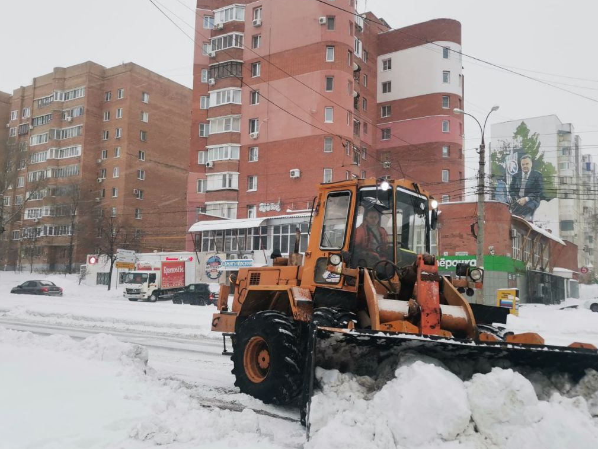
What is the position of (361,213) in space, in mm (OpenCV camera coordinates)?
(804, -137, 6529)

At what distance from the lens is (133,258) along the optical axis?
42.4 meters

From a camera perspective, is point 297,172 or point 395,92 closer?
point 297,172

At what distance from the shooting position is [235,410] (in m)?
6.10

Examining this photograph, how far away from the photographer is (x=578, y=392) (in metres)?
4.50

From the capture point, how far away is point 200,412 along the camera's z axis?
5434mm

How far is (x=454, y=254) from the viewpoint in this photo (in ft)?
113

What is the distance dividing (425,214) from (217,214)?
39.6 metres

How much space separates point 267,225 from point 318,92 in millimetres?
12081

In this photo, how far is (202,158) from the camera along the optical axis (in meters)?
48.6

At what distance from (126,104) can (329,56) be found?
1127 inches

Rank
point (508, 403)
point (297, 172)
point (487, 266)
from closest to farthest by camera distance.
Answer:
1. point (508, 403)
2. point (487, 266)
3. point (297, 172)

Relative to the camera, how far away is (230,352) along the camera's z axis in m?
10.9

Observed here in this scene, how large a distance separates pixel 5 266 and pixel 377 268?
65244 mm

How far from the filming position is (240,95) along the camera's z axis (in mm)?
46606

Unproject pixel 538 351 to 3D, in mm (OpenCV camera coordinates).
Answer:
(2181, 1155, 4559)

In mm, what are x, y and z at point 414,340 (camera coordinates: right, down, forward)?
(1053, 1052, 4586)

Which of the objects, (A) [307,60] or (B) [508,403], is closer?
(B) [508,403]

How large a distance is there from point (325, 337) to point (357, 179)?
2.46m

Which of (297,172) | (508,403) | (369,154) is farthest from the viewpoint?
(369,154)

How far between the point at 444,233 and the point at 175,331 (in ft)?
77.6

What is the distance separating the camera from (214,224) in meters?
42.9

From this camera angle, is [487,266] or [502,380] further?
[487,266]
